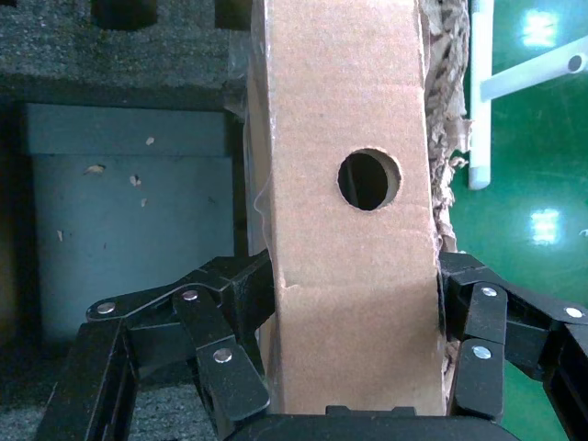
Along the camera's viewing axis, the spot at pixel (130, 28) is 293 millimeters out.
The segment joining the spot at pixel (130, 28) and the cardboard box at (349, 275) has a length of 265 millimeters.
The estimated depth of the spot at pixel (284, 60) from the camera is 121 millimeters.
